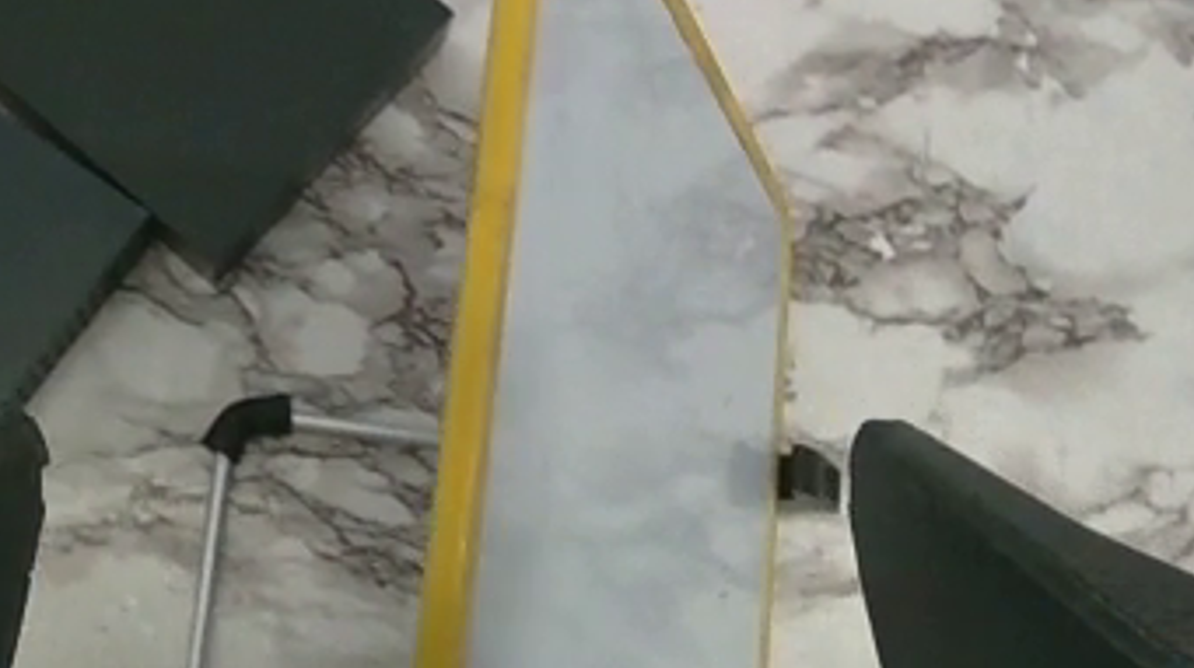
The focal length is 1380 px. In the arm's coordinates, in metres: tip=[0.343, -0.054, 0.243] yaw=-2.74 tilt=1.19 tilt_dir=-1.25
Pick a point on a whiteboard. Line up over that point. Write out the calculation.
Whiteboard: pixel (544, 603)
Going straight down, the gripper lands at: (306, 605)
Gap right in the picture ≈ 0.024 m
Gap up in the picture ≈ -0.011 m
Picture right, in the arm's axes = (cos(yaw), sin(yaw)) = (cos(-2.74), sin(-2.74)) = (-0.920, -0.391)
Picture up, in the arm's axes = (-sin(yaw), cos(yaw)) = (0.391, -0.920)
Move = gap right · picture right + gap up · picture up = 0.024 · (-0.920, -0.391) + (-0.011) · (0.391, -0.920) = (-0.026, 0.001) m
Target = tip + move = (0.343, -0.054) + (-0.026, 0.001) = (0.317, -0.053) m
Length of the move = √((-0.026)² + 0.001²) = 0.026 m
Lined up before moving (within 0.02 m)? 0.026 ≥ 0.02, so no
